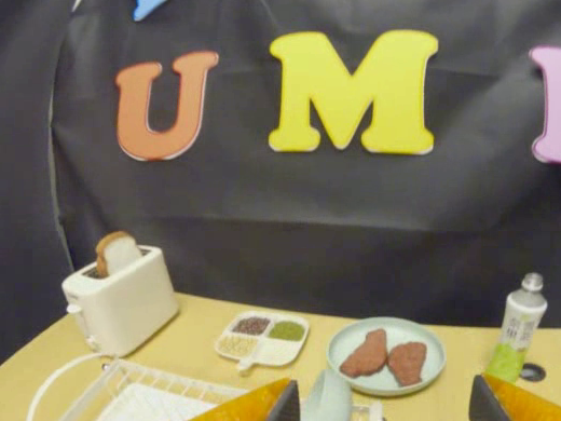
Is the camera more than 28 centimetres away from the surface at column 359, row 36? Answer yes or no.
Yes.
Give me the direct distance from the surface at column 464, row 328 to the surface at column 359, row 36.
My estimate is 72.7 centimetres.
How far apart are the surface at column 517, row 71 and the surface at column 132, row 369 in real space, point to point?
About 93.5 centimetres apart.
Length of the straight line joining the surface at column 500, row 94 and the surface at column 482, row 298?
My estimate is 52.8 centimetres.
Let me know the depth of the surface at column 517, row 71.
It's about 54.0 centimetres away.
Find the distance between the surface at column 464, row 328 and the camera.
About 58.1 centimetres from the camera.
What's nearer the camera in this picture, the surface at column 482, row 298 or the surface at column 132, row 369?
Going with the surface at column 132, row 369.
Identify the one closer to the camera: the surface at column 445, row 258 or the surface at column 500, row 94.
I'd say the surface at column 500, row 94.
